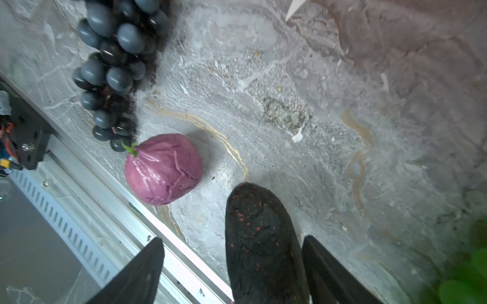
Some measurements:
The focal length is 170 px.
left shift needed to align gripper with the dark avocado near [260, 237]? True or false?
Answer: False
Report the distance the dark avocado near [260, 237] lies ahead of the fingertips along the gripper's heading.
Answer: Roughly 0.8 cm.
